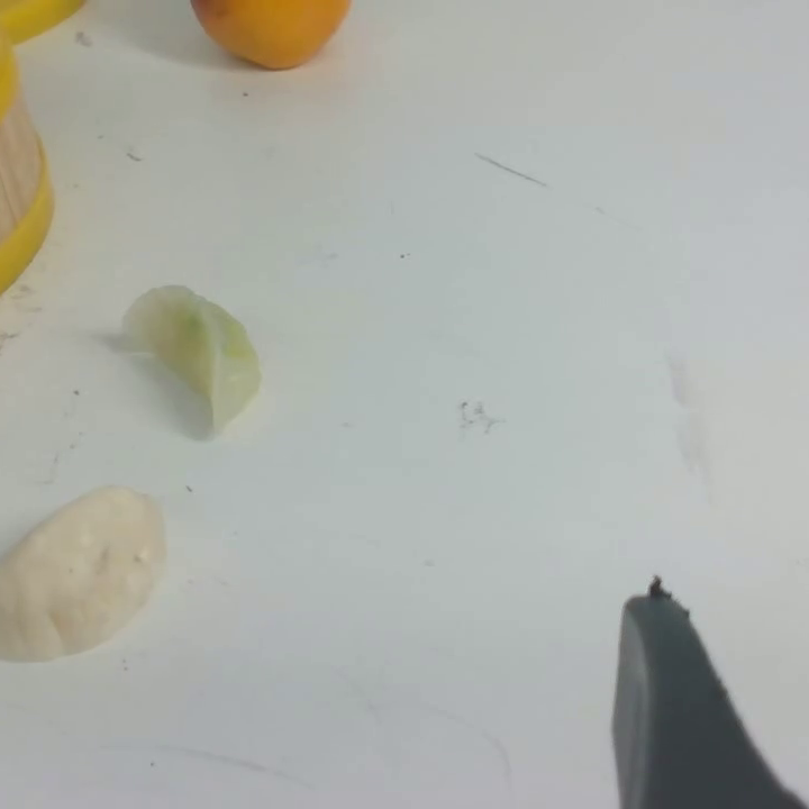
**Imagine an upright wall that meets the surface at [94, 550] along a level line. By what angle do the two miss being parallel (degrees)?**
About 46 deg

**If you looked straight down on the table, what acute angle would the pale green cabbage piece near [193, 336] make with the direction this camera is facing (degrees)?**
About 41 deg

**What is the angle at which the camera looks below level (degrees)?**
About 42 deg

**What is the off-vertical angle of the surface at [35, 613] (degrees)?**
About 26 deg

